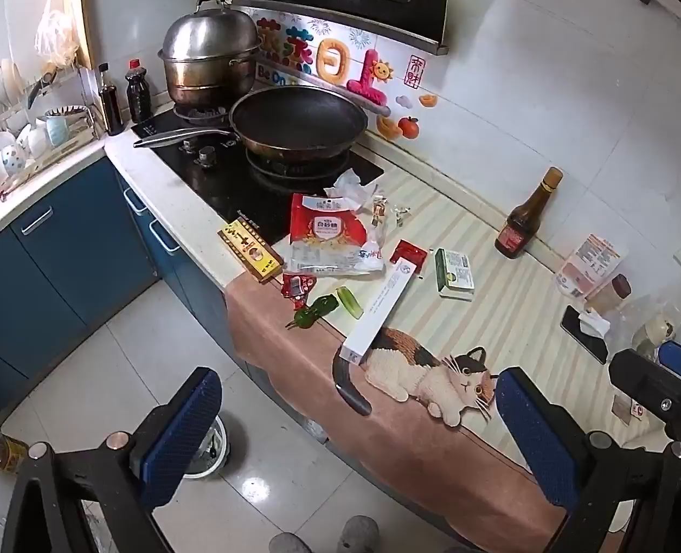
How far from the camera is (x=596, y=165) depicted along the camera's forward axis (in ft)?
1.648

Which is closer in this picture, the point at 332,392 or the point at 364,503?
the point at 332,392

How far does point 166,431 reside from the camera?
0.073 meters

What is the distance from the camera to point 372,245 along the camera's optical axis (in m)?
0.650

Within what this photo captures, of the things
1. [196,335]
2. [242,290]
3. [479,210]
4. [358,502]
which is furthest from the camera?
[196,335]

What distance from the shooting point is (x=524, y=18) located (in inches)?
16.57

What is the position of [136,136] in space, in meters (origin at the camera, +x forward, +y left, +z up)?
(0.813, 0.629, 0.423)

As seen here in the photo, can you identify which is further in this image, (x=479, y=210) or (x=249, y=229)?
(x=479, y=210)

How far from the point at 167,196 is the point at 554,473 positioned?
2.622 ft

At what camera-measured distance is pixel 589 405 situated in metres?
0.503

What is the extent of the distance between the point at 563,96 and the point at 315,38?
2.199 ft

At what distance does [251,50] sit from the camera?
0.732m

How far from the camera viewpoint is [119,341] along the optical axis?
117.7 centimetres

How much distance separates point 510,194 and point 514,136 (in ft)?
0.476

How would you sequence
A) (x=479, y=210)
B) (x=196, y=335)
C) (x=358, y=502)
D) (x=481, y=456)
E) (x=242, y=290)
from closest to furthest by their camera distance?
(x=481, y=456) → (x=242, y=290) → (x=479, y=210) → (x=358, y=502) → (x=196, y=335)

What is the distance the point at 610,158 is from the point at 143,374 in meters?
1.603

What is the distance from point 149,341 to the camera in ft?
3.947

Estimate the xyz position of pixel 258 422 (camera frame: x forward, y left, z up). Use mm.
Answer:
(1098, 302, -528)

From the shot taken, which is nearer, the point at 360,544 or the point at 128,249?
the point at 360,544

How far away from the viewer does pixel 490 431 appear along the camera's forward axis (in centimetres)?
47.0

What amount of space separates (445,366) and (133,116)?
1.145 m

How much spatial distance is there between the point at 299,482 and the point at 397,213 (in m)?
0.941

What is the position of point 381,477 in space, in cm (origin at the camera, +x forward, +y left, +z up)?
(60.0, -8.2, -42.0)
